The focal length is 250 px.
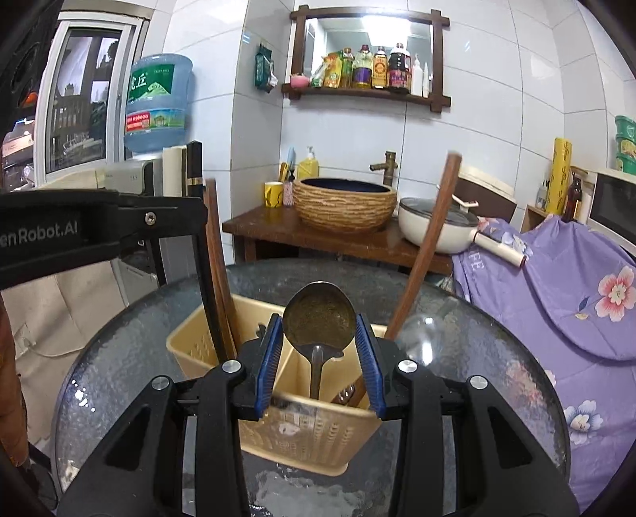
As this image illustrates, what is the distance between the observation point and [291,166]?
1115 mm

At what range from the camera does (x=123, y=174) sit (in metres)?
0.616

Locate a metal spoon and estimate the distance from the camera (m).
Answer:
(320,320), 0.117 m

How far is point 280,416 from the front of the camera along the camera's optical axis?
0.399 feet

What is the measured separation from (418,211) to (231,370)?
0.697 meters

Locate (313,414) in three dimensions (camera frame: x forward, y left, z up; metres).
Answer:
(0.111, 0.002, -0.084)

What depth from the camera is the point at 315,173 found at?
1.102 metres

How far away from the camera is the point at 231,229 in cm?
83.8

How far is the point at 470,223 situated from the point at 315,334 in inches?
27.09

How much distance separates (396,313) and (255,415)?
87mm

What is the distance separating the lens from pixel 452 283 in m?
0.657

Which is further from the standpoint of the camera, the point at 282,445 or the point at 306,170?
the point at 306,170

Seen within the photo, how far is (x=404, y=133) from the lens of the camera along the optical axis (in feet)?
3.109

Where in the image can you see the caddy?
[302,434]

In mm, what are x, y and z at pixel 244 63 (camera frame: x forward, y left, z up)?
(680, 277, 727)

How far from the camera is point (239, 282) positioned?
0.489 m

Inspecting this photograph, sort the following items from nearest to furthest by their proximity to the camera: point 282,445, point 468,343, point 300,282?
point 282,445, point 468,343, point 300,282

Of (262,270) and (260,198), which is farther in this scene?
(260,198)

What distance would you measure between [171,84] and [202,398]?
957 mm
